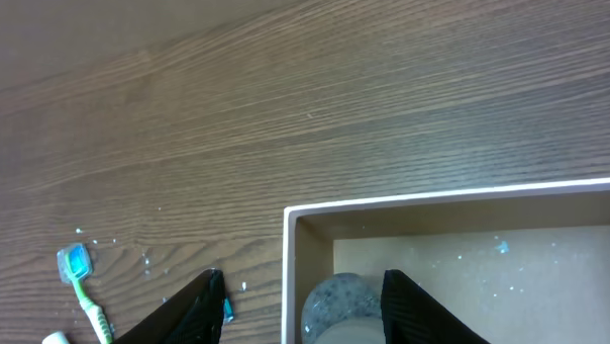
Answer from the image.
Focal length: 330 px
Quick one: depth of pixel (269, 263)?
268 mm.
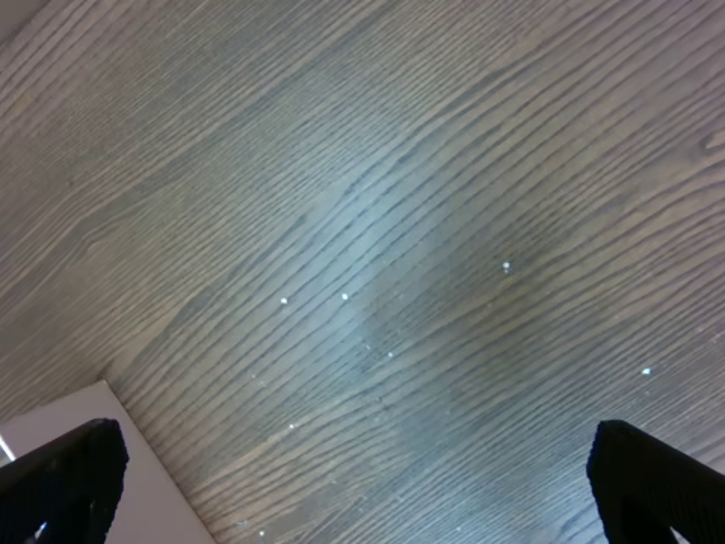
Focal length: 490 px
Quick one: depth of pixel (464, 395)?
348 mm.
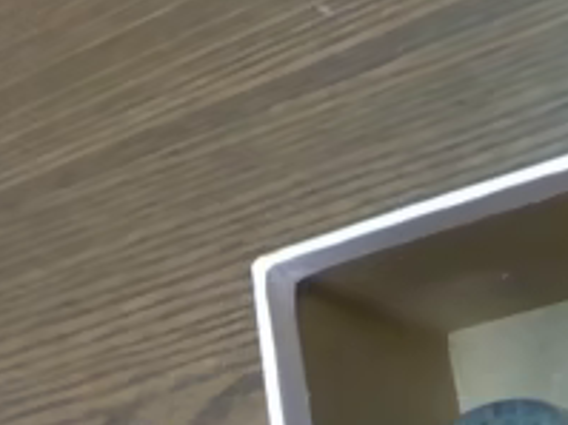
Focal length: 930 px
Quick one: depth of pixel (523, 115)?
262 mm.
